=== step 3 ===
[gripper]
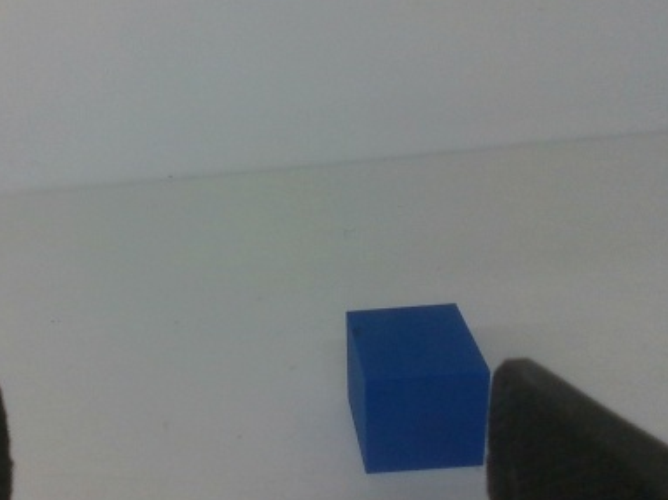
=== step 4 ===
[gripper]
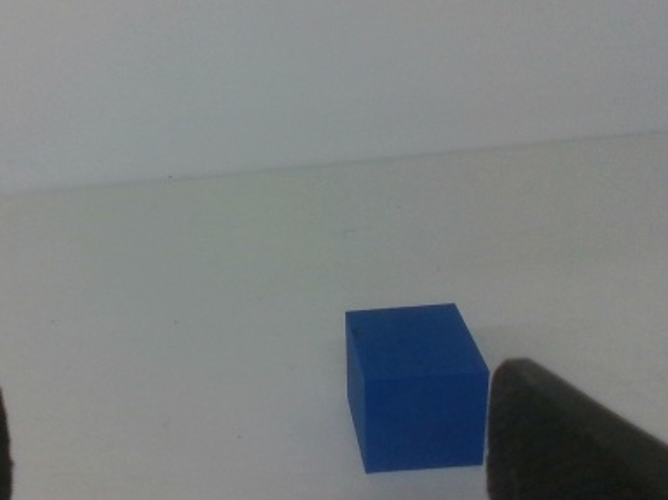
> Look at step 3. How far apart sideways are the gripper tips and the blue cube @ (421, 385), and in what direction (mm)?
75 mm right, roughly.
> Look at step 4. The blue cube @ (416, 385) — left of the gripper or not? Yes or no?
no
